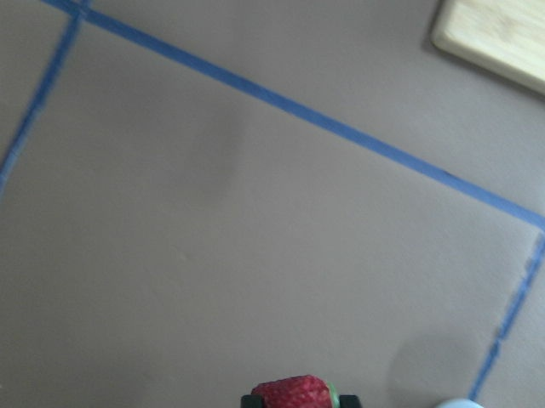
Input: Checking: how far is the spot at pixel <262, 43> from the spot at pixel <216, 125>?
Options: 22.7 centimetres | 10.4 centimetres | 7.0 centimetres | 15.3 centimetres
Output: 7.0 centimetres
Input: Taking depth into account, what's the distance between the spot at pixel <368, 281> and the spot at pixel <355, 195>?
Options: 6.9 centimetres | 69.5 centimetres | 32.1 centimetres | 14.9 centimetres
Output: 6.9 centimetres
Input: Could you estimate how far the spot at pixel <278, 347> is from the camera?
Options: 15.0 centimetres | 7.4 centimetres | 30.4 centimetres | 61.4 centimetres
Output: 30.4 centimetres
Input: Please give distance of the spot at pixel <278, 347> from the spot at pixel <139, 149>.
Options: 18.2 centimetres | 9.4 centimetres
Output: 18.2 centimetres
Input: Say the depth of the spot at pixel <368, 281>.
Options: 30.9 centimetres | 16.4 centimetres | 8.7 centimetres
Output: 30.9 centimetres
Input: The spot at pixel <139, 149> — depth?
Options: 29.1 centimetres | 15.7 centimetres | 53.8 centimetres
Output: 29.1 centimetres
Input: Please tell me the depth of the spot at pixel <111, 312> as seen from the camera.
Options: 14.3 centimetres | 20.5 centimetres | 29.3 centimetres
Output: 29.3 centimetres
